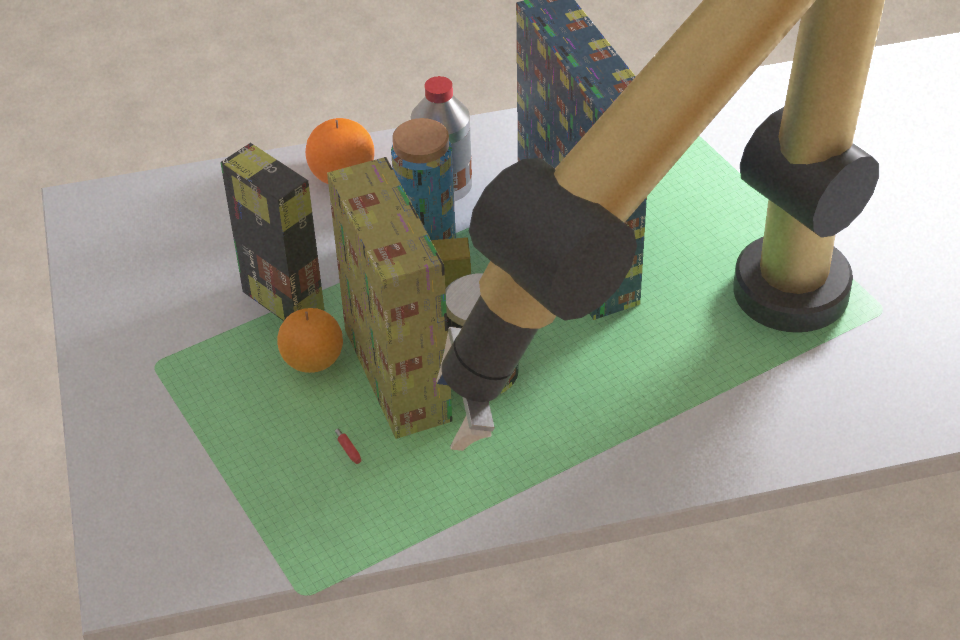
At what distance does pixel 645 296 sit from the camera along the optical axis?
1846 mm

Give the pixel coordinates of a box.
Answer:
[272,232]

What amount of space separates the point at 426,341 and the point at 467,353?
168 mm

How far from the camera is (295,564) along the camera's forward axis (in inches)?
63.68

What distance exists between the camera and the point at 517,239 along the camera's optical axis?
1.373m

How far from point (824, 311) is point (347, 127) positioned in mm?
559

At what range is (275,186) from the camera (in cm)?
170.4

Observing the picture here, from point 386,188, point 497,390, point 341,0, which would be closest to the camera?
point 497,390

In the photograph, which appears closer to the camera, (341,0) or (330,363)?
(330,363)

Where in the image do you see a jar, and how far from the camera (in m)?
(426,173), 1.798 m

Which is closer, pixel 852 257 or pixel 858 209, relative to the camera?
pixel 858 209

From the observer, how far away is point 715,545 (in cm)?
250.3

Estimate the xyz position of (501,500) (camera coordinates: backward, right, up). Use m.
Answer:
(-1.663, 0.020, -0.171)

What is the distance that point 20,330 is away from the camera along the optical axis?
283.0 cm

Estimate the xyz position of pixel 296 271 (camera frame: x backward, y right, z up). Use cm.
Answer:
(-177.0, -18.5, 4.9)

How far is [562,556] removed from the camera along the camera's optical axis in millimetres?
2496

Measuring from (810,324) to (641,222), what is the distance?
0.208 m

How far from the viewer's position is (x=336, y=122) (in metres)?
1.931

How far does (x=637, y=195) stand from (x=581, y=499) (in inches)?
14.80
